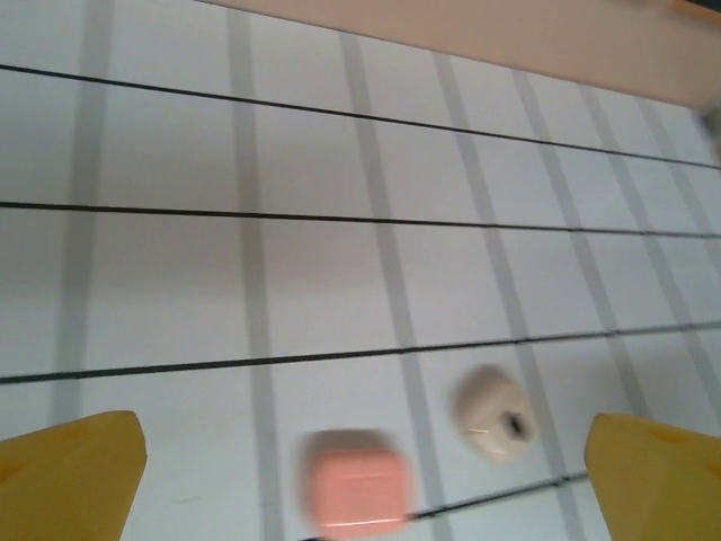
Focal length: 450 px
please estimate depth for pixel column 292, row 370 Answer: Somewhere near 27.3 cm.
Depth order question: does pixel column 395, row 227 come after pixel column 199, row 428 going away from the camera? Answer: yes
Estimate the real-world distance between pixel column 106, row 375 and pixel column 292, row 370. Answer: About 10.1 cm.
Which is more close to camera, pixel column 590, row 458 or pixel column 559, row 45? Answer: I'd say pixel column 590, row 458.
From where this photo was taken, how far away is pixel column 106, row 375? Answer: 23.7 cm from the camera.
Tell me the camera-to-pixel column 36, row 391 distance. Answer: It's about 22.3 cm away.
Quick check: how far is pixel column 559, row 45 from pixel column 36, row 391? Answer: I get 53.9 cm.
